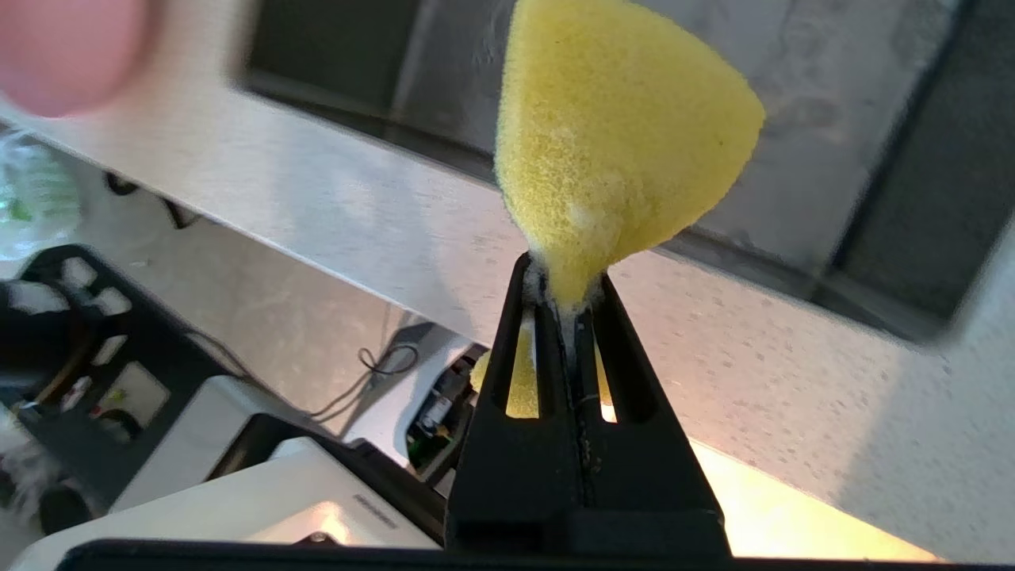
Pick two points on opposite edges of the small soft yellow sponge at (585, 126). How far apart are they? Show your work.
Real size ≈ 4.8 cm
Opposite edges: (502, 188), (700, 41)
Size in the image = sqrt((700 - 502)^2 + (188 - 41)^2) = 247 px
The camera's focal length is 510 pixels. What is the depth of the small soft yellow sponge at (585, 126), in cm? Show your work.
Depth = focal length * real size / size in the image = 510 * 4.8 / 247 = 9.9 cm
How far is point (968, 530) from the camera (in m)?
0.274
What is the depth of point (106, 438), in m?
0.445
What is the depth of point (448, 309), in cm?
35.1
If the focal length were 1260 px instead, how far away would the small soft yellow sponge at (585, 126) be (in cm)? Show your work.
Depth = focal length * real size / size in the image = 1260 * 4.8 / 247 = 24.5 cm
